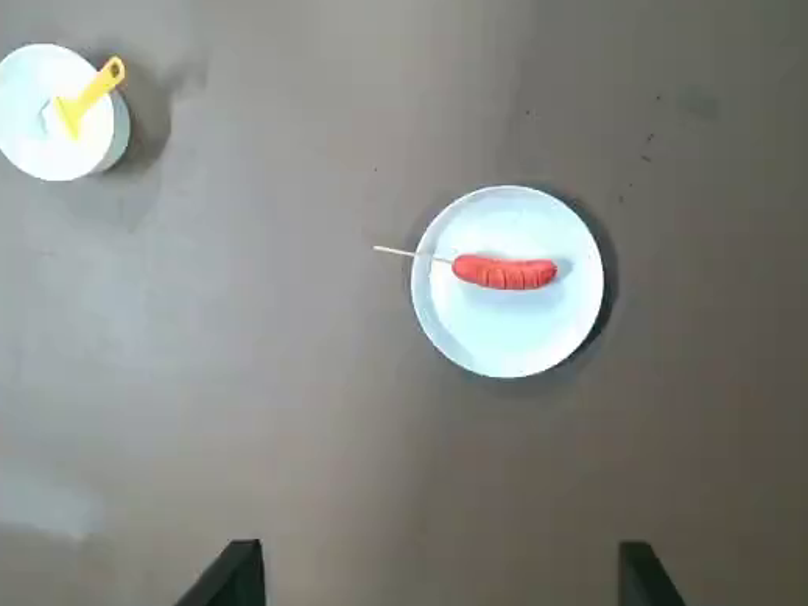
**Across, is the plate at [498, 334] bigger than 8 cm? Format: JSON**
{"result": true}

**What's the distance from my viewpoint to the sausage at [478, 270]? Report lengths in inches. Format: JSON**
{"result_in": 22.2}

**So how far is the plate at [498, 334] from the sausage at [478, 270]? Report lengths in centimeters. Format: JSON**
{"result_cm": 7.3}

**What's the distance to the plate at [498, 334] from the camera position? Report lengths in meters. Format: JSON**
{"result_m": 0.602}

